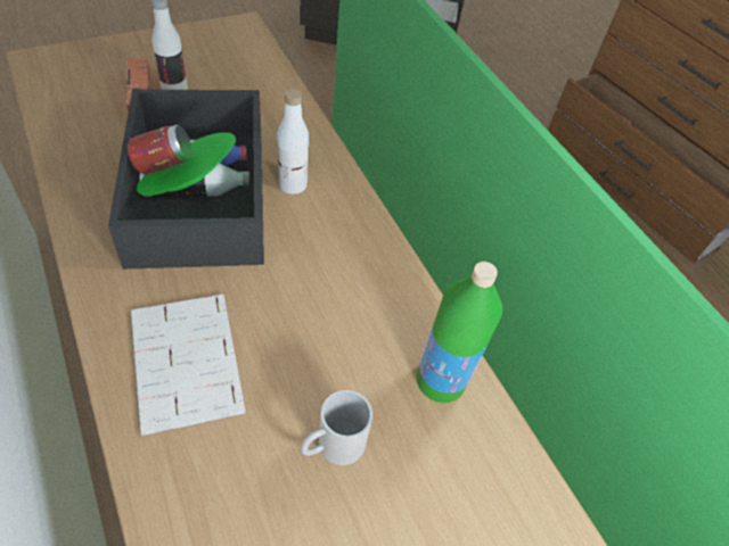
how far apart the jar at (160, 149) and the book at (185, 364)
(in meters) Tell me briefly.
About 0.40 m apart.
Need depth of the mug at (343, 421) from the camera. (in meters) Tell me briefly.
1.01 m from the camera.
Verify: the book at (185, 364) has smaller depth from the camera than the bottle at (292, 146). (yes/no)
Yes.
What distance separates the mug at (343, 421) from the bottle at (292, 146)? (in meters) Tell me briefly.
~0.54 m
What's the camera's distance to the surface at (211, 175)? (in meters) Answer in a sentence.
I'd say 1.24 m.
